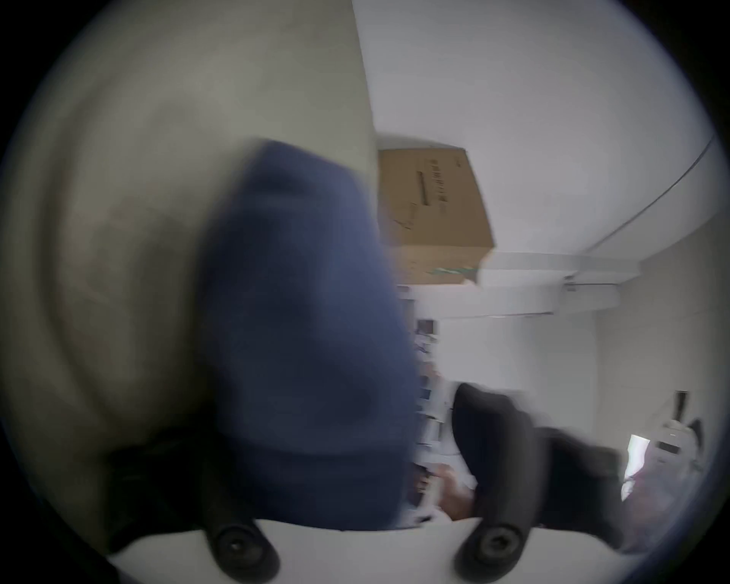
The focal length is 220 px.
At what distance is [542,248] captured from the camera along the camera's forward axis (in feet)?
6.499

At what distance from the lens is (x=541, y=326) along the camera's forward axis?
9.540ft

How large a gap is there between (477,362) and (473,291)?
3.716 ft

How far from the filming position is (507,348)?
2949mm

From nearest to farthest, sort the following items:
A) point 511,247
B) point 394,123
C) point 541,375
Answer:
point 394,123 < point 511,247 < point 541,375

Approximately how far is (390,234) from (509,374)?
11.079 ft

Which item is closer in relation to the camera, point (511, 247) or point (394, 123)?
point (394, 123)

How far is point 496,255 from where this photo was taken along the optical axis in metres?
2.268

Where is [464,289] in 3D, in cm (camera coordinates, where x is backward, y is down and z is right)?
(-314.4, -6.1, 153.5)

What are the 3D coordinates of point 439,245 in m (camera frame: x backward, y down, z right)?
(-0.824, -0.193, 0.297)

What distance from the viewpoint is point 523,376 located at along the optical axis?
9.181 feet

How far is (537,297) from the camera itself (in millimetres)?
2956

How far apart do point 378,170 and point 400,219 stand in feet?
1.031

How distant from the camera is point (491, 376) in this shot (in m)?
2.895

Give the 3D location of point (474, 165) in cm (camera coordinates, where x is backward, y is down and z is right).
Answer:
(-105.2, -76.7, 65.9)

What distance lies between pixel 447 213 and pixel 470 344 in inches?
109.78

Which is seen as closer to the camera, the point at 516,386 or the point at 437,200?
the point at 437,200

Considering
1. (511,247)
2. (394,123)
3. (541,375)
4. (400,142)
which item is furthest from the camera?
(541,375)

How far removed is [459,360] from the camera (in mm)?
3026

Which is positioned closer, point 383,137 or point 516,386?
point 383,137

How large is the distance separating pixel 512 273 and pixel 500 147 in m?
1.904

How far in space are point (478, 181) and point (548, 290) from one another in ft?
10.285

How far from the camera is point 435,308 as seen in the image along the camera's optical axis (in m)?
3.158
